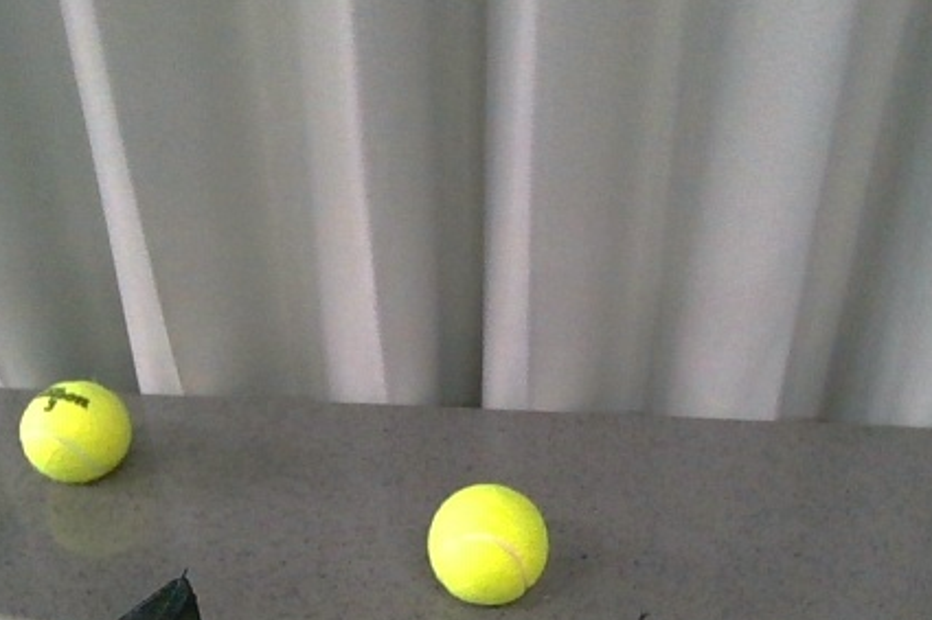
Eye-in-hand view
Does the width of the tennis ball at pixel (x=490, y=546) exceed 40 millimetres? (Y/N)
Y
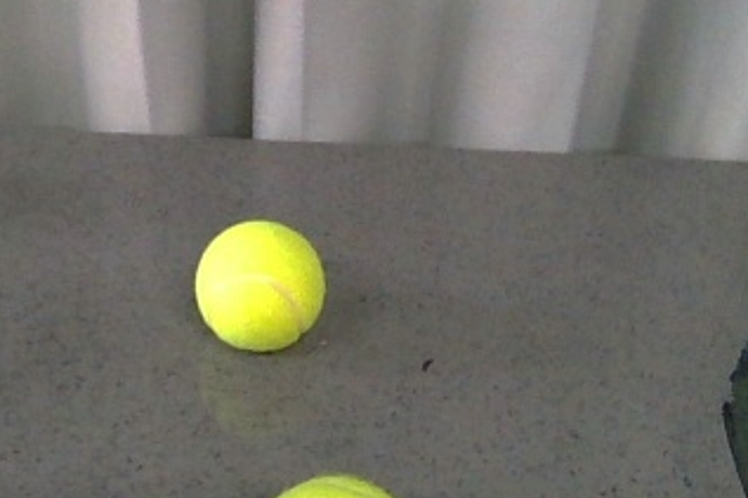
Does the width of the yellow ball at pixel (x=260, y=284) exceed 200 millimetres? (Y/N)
N
